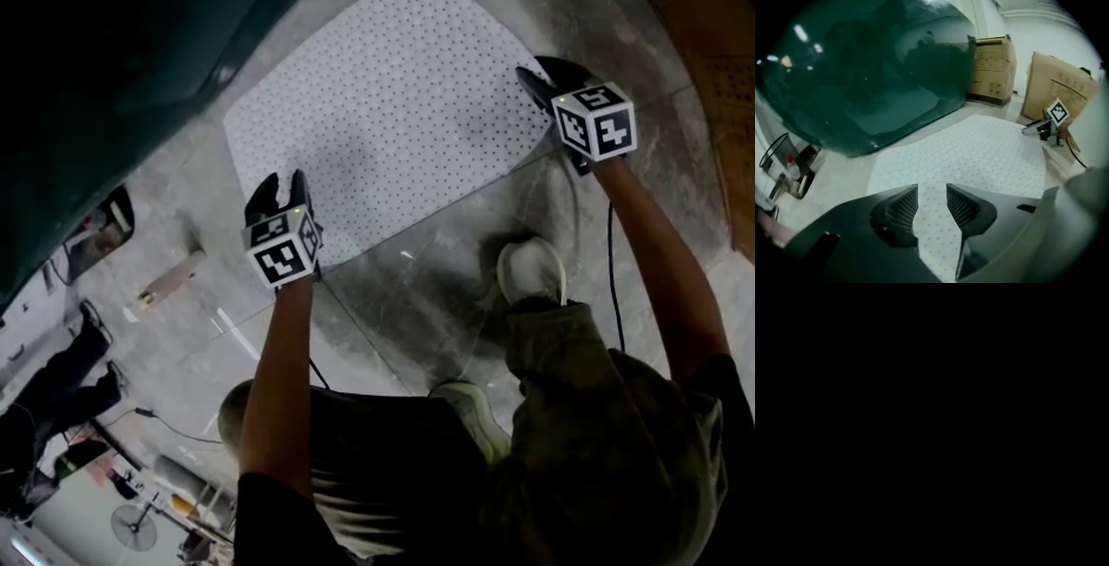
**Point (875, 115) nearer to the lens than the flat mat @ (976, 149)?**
yep

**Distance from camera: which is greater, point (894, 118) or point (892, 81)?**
point (894, 118)

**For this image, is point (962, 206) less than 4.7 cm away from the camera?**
nope

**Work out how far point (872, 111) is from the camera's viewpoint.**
roughly 18.6 cm

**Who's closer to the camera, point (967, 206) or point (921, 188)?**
point (967, 206)

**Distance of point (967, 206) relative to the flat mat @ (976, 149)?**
roughly 19.4 cm

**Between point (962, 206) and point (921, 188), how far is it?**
roughly 10.7 cm

